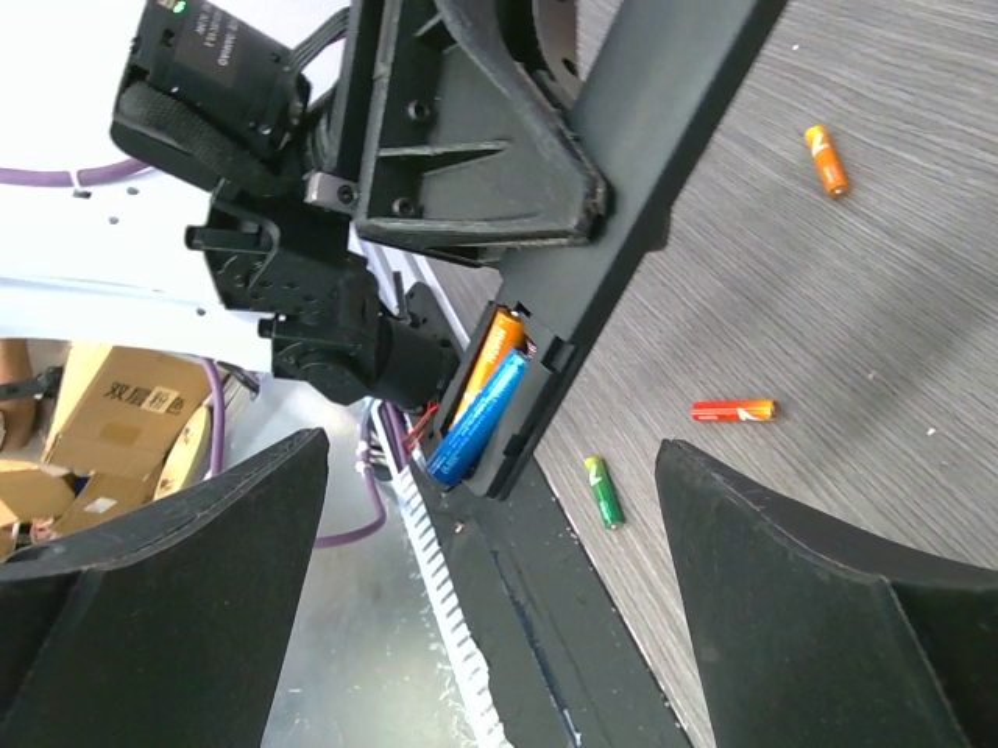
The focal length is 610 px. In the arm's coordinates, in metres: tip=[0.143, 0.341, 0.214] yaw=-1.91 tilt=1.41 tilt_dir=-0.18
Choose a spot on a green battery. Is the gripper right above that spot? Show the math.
Green battery: at (612, 513)
Spot straight below the gripper: (796, 555)
Gap right in the image ≈ -0.090 m
Gap up in the image ≈ 0.034 m
Image right, in the arm's axes = (cos(yaw), sin(yaw)) = (cos(-1.91), sin(-1.91)) = (-0.333, -0.943)
Image up, in the arm's axes = (-sin(yaw), cos(yaw)) = (0.943, -0.333)
Move = gap right × image right + gap up × image up = -0.090 × (-0.333, -0.943) + 0.034 × (0.943, -0.333) = (0.062, 0.074) m
Target = tip + move = (0.143, 0.341) + (0.062, 0.074) = (0.205, 0.415) m
Length of the move = √(0.062² + 0.074²) = 0.097 m
Lined up (within 0.02 m)? 0.097 ≥ 0.02, so no
